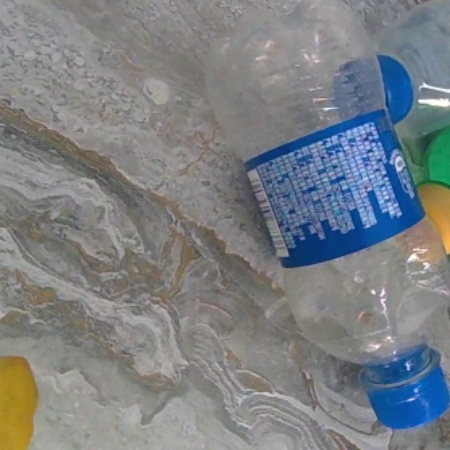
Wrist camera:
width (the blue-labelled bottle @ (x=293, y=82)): 5 centimeters.
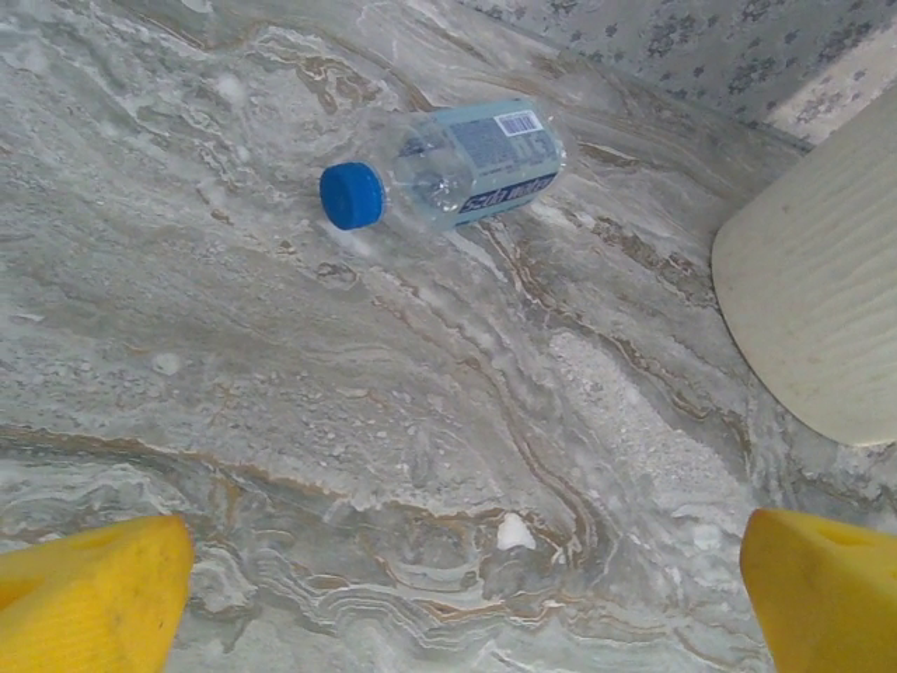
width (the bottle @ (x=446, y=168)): 7 centimeters.
